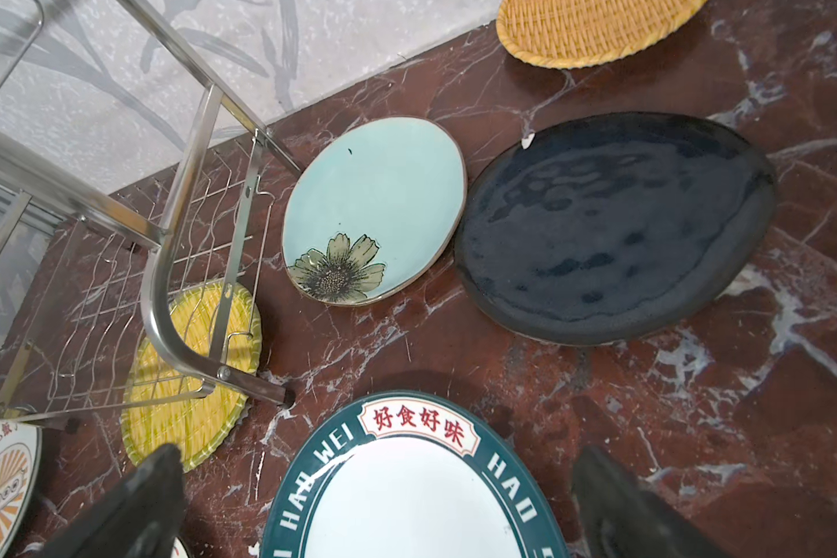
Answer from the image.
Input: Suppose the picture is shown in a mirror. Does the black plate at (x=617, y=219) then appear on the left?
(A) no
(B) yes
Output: B
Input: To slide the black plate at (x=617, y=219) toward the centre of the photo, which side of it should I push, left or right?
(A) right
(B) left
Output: A
